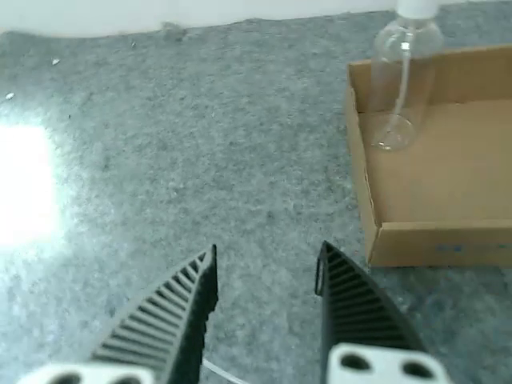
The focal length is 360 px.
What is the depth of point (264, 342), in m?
0.227
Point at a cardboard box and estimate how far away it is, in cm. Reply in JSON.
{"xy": [434, 198], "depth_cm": 26.2}
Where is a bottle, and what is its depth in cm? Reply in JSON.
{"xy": [410, 42], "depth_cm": 22.1}
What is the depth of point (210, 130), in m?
0.339
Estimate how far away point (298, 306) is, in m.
0.236
